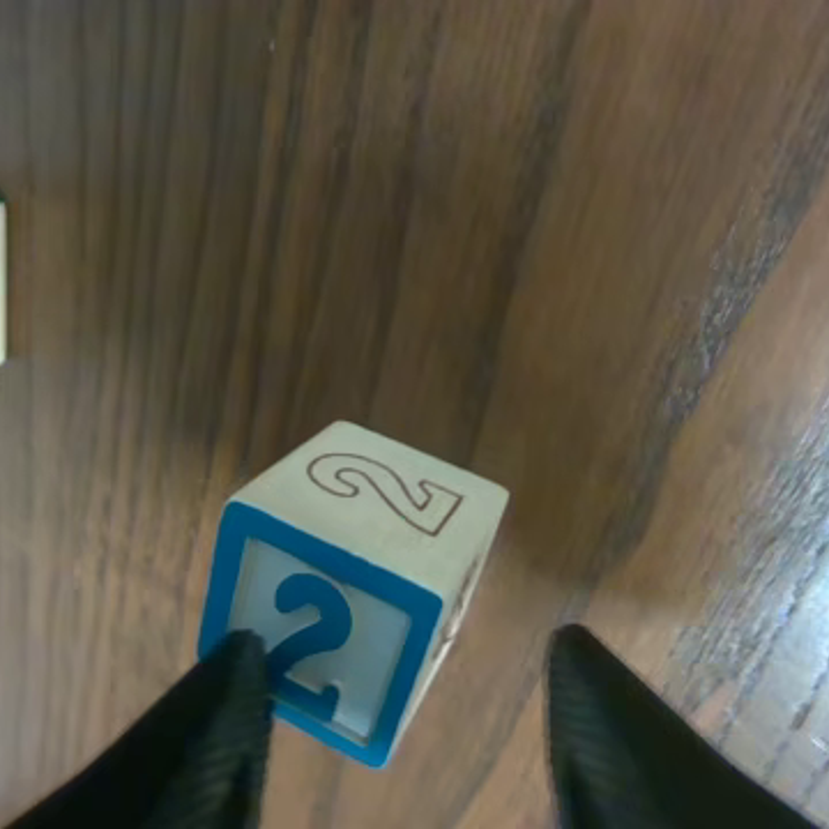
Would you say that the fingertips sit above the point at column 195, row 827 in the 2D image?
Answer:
Yes
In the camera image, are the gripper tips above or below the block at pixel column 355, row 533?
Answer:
Below
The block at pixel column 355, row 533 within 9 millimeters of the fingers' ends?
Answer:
No
